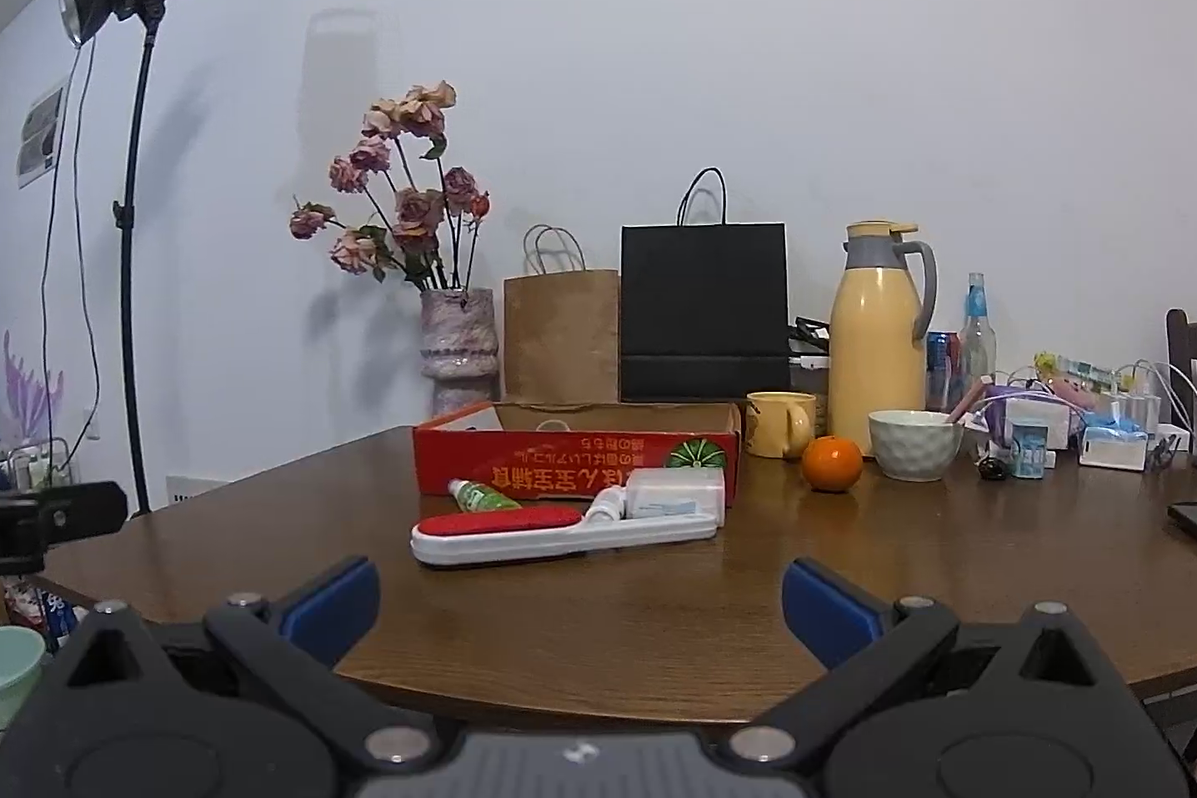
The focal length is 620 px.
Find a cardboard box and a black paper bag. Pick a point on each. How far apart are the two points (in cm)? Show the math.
Cardboard box: pixel (537, 452), depth ≈ 60.3 cm
Black paper bag: pixel (703, 305), depth ≈ 90.7 cm
Gap across the image ≈ 30.1 cm
Depth gap = 90.7 - 60.3 = 30.4 cm
Distance = √(gap across the image² + depth gap²) = √(30.1² + 30.4²) = 42.8 cm
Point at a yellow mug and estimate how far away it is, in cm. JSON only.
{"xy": [782, 418], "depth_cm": 76.9}
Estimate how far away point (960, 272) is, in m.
0.903
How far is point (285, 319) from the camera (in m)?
1.209
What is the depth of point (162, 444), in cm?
135.3
